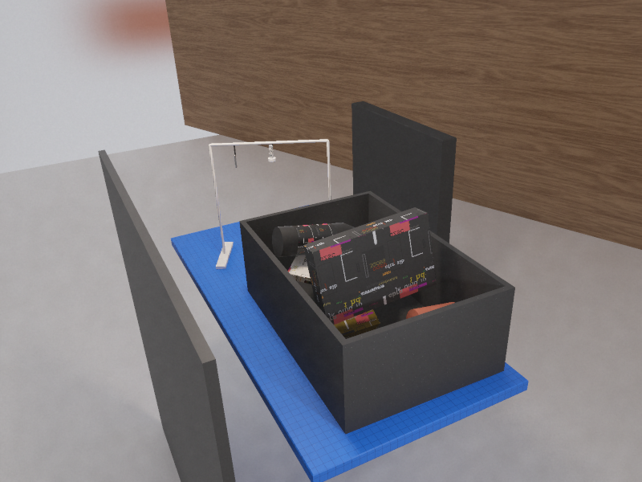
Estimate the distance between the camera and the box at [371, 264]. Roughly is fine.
Approximately 4 feet.
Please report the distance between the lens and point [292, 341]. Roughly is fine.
Approximately 4 feet.
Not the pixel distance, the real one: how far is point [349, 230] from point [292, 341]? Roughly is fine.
Approximately 1 foot.
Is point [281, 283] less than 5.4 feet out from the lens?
Yes.
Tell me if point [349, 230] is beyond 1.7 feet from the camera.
Yes.
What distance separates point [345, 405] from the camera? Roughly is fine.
Approximately 4 feet.
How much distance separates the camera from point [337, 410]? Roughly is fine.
Approximately 4 feet.
